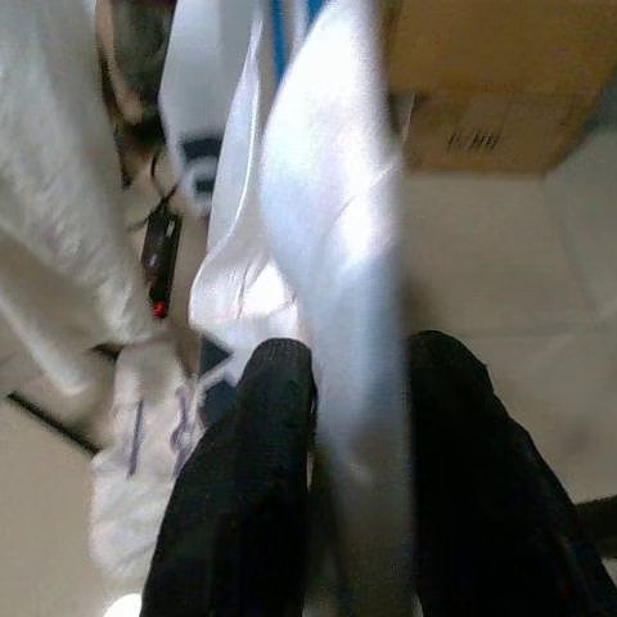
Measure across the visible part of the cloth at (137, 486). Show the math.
True span ~ 35.7 cm
Edges: (115, 578), (173, 343)
Span in the image = sqrt((173 - 115)**2 + (578 - 343)**2) = 242 px
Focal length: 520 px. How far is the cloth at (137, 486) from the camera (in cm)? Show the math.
Distance from the camera = focal length * true span / span in the image = 520 * 35.7 / 242 = 76.7 cm
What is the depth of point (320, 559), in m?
0.066
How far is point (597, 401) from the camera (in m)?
0.872
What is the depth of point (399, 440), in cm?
6.4
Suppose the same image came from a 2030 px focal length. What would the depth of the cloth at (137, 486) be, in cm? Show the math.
Distance from the camera = focal length * true span / span in the image = 2030 * 35.7 / 242 = 299.5 cm
